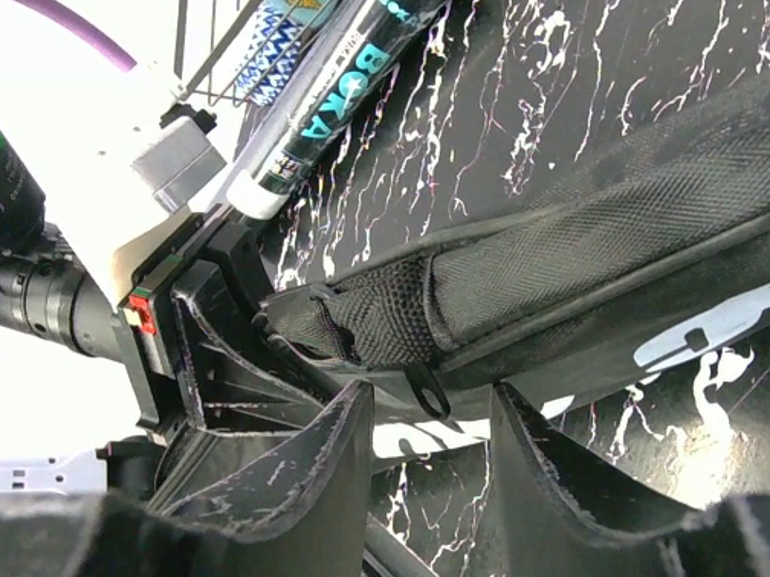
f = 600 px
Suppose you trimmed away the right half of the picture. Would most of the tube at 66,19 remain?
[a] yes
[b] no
a

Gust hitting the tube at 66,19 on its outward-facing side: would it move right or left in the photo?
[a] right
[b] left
a

